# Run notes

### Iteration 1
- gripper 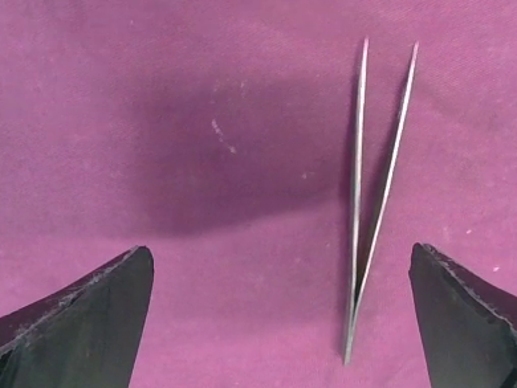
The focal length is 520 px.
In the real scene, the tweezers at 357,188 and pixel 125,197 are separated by 78 mm, point to point.
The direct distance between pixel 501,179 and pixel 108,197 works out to 137 mm.
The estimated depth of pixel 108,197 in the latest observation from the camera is 176 mm.
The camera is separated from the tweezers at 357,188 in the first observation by 177 mm.

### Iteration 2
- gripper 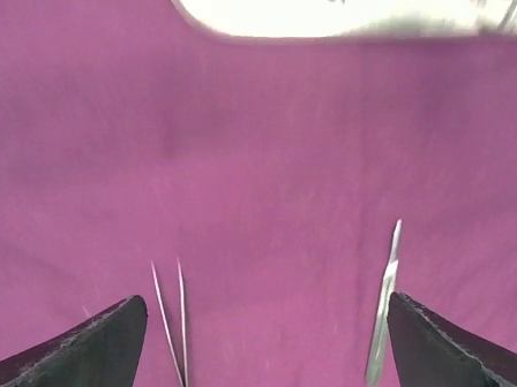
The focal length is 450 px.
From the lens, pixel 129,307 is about 133 mm away.

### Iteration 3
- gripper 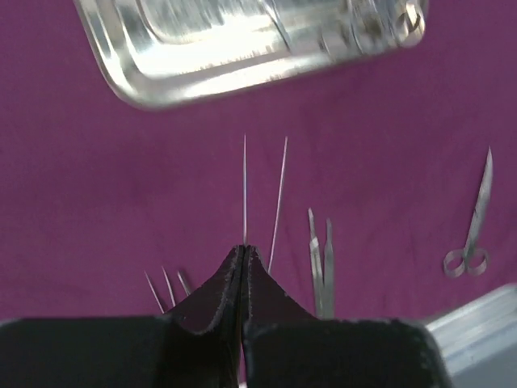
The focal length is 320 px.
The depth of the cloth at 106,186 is 245 mm.
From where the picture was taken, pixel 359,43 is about 245 mm away.
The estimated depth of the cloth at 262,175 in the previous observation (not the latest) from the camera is 265 mm.
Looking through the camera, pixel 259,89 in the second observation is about 249 mm away.

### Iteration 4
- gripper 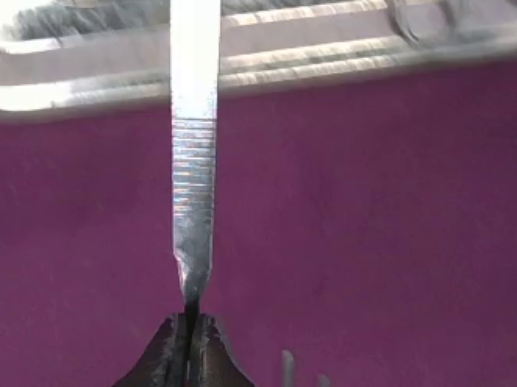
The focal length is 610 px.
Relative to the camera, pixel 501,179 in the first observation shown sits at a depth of 179 mm.
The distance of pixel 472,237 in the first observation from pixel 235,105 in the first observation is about 104 mm.
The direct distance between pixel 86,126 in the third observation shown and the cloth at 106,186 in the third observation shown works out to 47 mm.
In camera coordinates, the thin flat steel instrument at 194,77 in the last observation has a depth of 125 mm.
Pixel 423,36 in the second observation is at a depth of 248 mm.
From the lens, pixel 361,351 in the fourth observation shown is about 261 mm away.
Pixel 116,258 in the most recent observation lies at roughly 235 mm from the camera.
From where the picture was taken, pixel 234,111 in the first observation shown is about 162 mm away.
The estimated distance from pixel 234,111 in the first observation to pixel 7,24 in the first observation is 67 mm.
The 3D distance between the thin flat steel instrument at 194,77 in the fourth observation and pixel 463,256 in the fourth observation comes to 168 mm.
